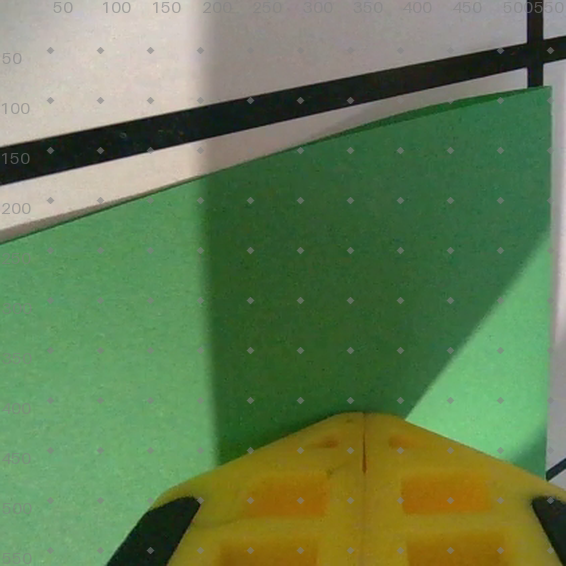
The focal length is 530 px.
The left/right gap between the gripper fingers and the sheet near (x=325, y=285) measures 0.005 metres left.
